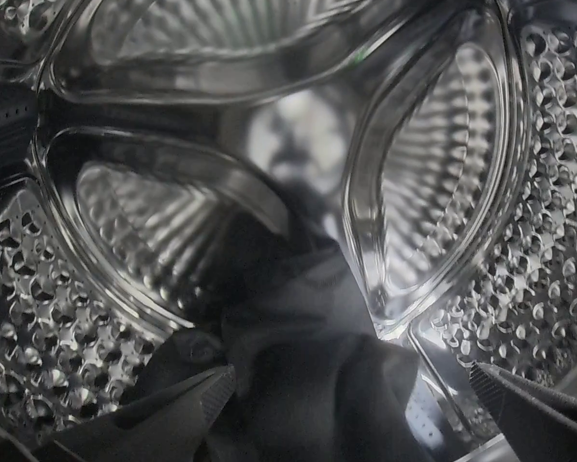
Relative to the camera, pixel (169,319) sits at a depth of 281 millimeters.
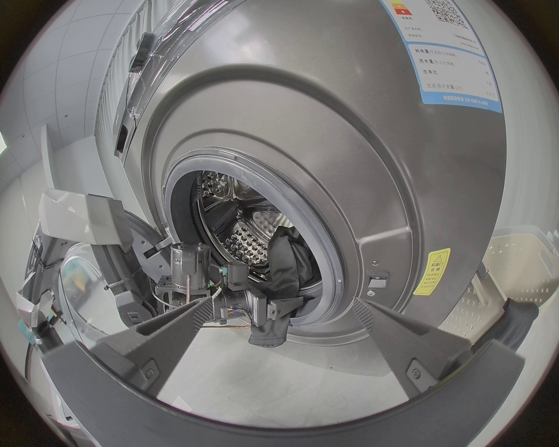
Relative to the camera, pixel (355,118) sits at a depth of 69 millimeters.
